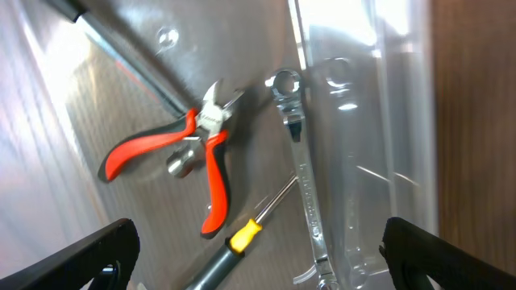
1. With y measured upward from the image's bottom edge, which of the screwdriver at [230, 254] or the silver wrench at [287, 97] comes first when sorting by y ascending?
The screwdriver
2. If the silver wrench at [287, 97] drifted to the left in the image and the pliers at [199, 124] didn't move, would the two get closer horizontally?
Yes
3. Suppose something hits the pliers at [199, 124] on the side opposite the silver wrench at [287, 97]. Does the pliers at [199, 124] move right or left in the image?
Right
